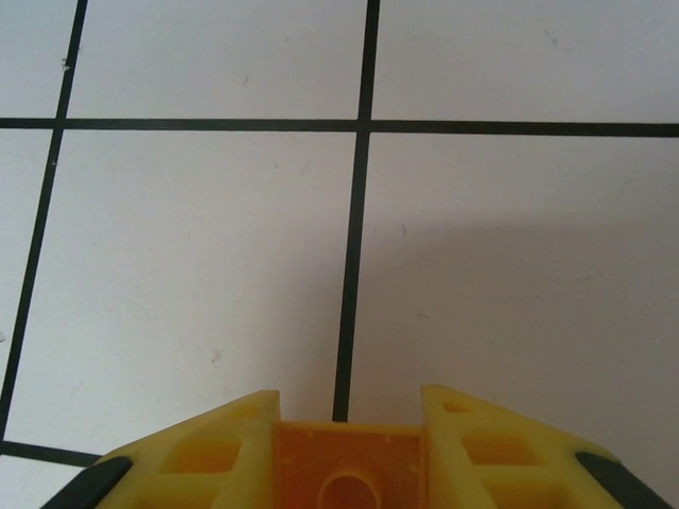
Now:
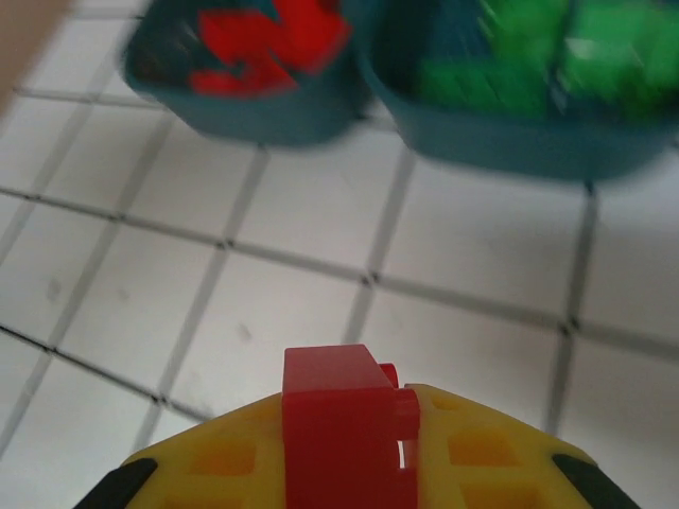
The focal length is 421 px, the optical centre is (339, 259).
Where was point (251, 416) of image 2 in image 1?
on the gripper
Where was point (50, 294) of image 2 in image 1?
out of view
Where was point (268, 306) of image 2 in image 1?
out of view
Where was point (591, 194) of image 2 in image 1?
out of view
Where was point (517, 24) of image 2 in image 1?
out of view
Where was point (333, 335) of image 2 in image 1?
out of view
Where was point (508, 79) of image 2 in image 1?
out of view
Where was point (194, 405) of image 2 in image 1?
out of view
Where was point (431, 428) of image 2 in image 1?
on the gripper
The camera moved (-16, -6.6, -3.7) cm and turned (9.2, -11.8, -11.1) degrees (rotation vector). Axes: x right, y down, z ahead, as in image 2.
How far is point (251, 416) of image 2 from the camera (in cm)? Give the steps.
In image 1: it moves with the camera, so can't triangulate
Depth by eye ~ 7.7 cm
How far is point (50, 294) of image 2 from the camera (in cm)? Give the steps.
In image 1: out of view, so can't triangulate
Depth by eye ~ 30.1 cm
